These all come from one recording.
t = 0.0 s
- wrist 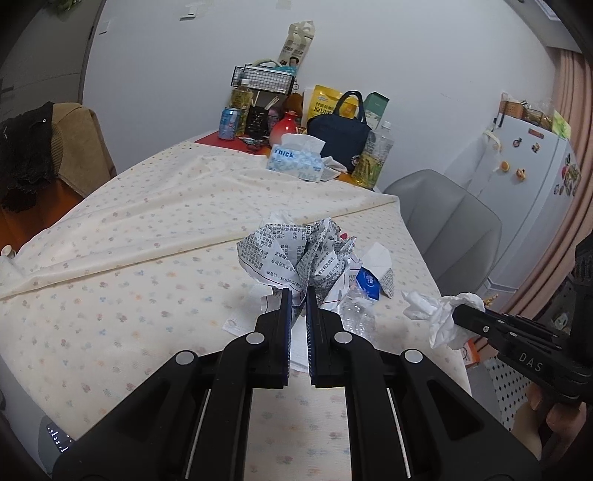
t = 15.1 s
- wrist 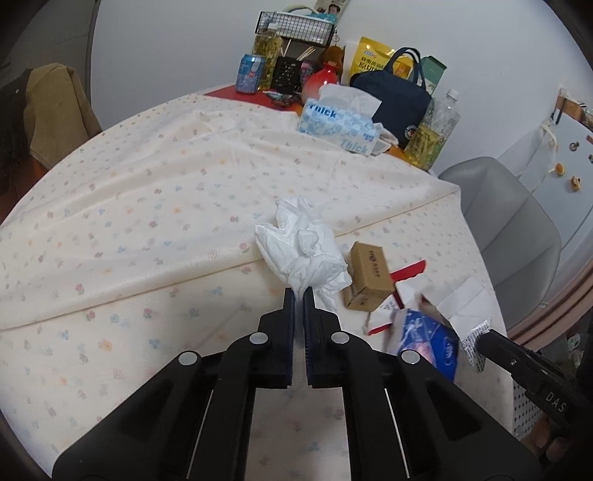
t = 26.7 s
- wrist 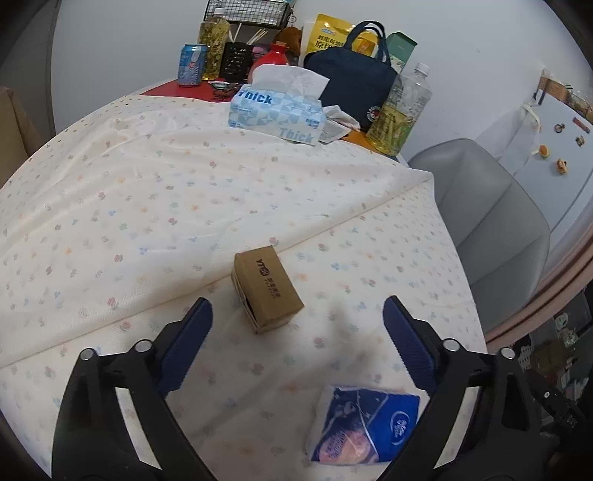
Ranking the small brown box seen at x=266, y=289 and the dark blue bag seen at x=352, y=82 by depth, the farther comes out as the dark blue bag.
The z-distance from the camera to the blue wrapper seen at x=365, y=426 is 9.3 centimeters.
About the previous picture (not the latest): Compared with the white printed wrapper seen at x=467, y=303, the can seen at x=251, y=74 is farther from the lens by 32.9 centimeters.
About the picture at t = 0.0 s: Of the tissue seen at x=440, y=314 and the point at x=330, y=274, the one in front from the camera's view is the point at x=330, y=274.
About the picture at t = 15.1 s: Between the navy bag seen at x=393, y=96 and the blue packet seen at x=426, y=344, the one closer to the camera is the blue packet.
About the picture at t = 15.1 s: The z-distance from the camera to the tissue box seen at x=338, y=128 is 35.0 centimeters.
